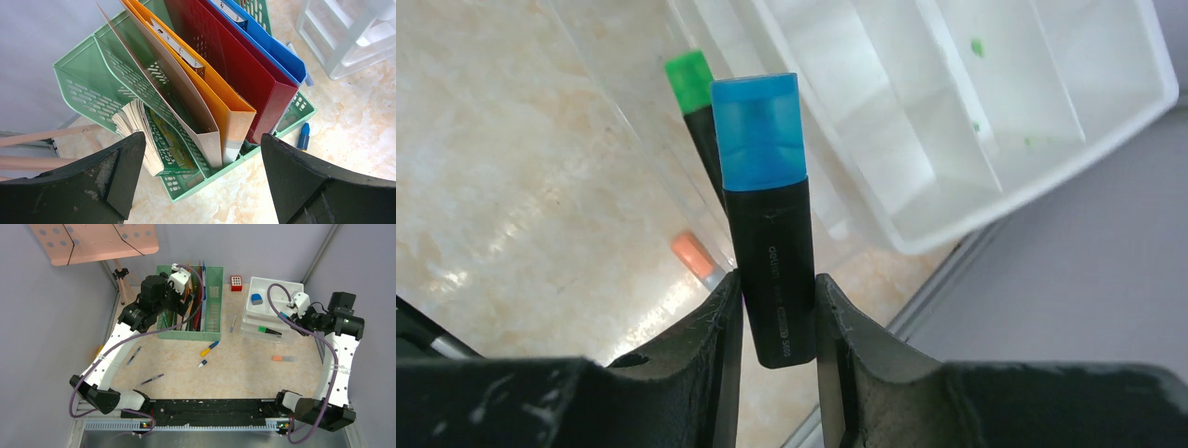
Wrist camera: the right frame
**For my depth test, please say which of the blue-capped highlighter at x=762, y=186 and pixel x=494, y=35 is the farther object.**
pixel x=494, y=35

**What's the distance to the green-capped marker at x=691, y=82 from the camera position?**
0.244m

**camera to pixel x=965, y=203 distance pls**
0.210m

**Looking at this photo, what's the depth of pixel x=797, y=96?**
0.116m

**Camera-to-white organizer at x=1106, y=102 range?**
0.217m

**What's the camera's distance to pixel x=678, y=161?**
0.393m

